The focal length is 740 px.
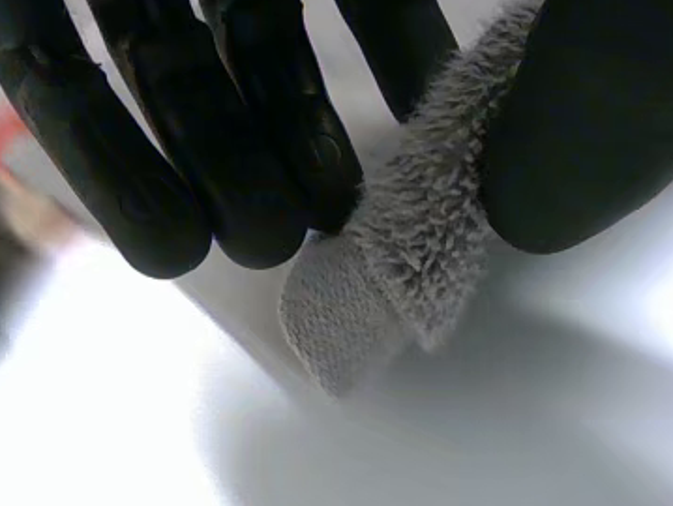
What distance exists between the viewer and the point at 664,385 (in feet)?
0.64

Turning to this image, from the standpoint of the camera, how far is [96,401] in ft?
0.84

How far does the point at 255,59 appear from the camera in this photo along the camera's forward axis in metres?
0.13

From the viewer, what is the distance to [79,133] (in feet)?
0.38

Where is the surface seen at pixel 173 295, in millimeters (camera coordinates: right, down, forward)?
(-60, 16, 272)

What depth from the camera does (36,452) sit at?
250 millimetres

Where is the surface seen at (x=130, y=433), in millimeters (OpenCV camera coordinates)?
(-68, 60, 243)

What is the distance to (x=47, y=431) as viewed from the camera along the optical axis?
0.831 feet

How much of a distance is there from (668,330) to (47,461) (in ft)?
0.66

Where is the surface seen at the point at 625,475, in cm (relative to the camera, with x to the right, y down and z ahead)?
(7.4, 5.7, 18.6)

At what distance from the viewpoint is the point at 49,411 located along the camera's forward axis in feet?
0.85

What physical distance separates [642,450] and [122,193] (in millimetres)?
147

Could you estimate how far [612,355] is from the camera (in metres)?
0.20

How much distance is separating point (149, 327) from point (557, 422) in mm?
147

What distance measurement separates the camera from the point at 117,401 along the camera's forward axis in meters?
0.25
